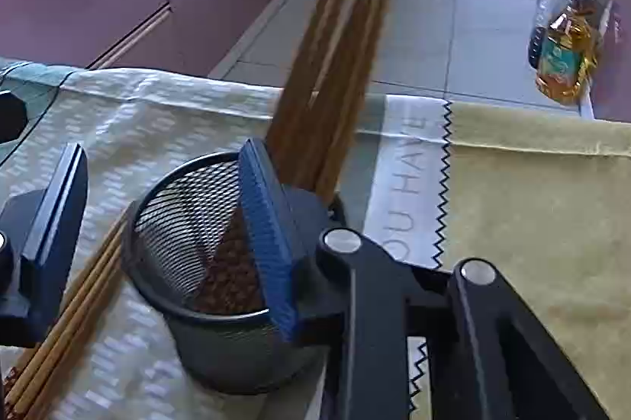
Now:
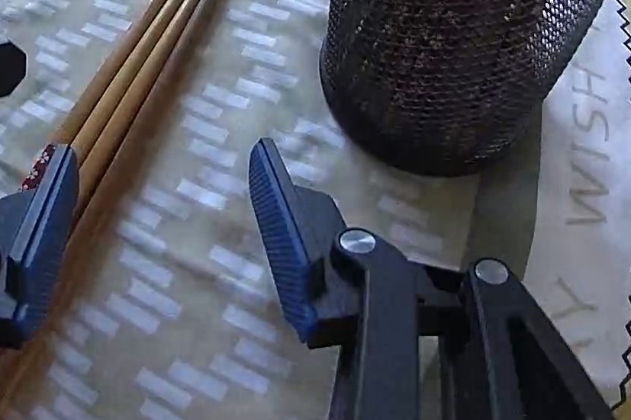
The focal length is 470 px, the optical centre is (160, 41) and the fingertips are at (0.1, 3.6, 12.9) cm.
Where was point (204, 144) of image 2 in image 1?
[102, 372]
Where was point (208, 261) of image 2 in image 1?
out of view
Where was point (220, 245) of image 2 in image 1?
out of view
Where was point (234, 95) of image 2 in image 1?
[121, 344]
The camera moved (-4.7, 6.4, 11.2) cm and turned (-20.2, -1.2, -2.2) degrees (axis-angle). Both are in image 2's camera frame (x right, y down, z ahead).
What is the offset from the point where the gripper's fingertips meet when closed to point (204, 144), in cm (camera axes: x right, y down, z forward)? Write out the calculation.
Same point in image 1: (102, 372)
Lens distortion: too large to triangulate
Depth ≈ 14.7 cm
Right of the camera = (x - centre x) × depth / focal length = (204 - 160) × 14.7 / 470 = 1.4 cm
Down from the camera = (y - centre y) × depth / focal length = (144 - 41) × 14.7 / 470 = 3.2 cm
Offset = (right, down, depth) - fingertips = (1.4, 3.2, 14.7) - (0.1, 3.6, 12.9) = (1.3, -0.4, 1.8) cm
Is that point where the fingertips would close? no
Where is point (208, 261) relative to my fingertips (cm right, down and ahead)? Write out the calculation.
Same point in image 1: out of view, so can't triangulate
Depth ≈ 12.2 cm
Right of the camera ≈ 1.4 cm
Down from the camera ≈ 6.2 cm
Offset = (right, down, depth) - fingertips = (1.4, 6.2, 12.2) - (0.1, 3.6, 12.9) = (1.3, 2.6, -0.7) cm
Is that point where the fingertips would close? no
